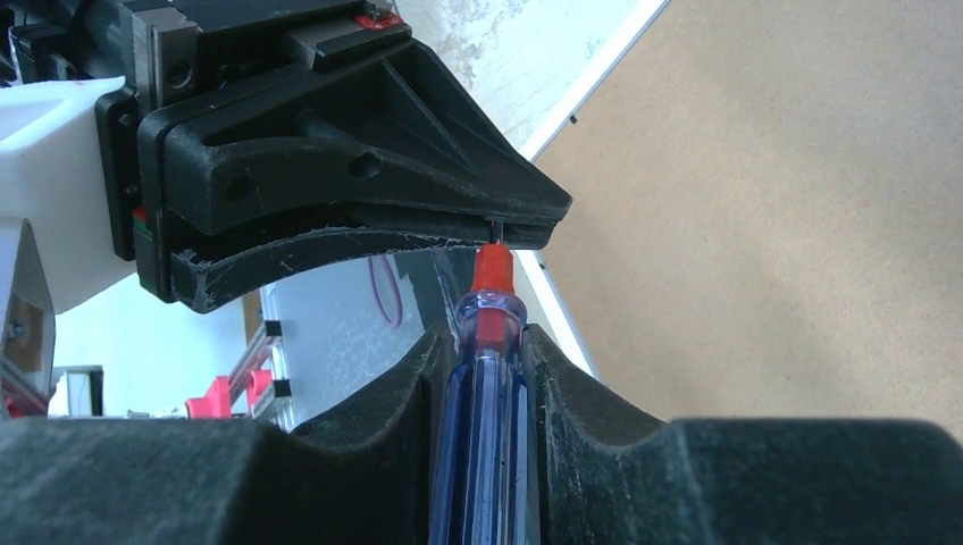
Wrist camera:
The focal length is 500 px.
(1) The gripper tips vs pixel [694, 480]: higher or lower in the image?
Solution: higher
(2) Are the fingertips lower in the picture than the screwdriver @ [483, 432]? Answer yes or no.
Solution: no
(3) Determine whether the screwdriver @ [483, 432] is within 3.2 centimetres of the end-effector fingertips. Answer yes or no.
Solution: no
